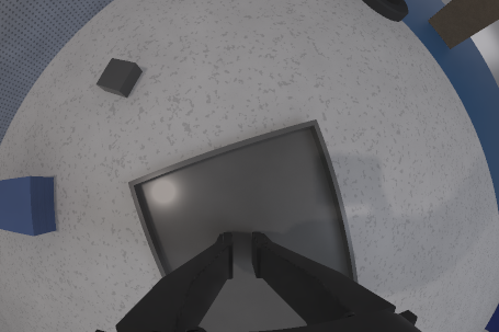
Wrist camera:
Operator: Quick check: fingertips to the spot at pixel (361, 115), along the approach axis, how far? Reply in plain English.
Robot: 0.007 m along the approach axis.
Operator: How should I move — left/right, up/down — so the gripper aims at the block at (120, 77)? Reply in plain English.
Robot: 0.104 m to the left and 0.141 m up in the tool frame.
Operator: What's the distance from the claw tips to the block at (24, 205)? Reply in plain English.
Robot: It measures 0.210 m.
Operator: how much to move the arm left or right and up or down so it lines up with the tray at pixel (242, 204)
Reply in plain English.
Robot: Roughly 0.001 m to the right and 0.033 m up.
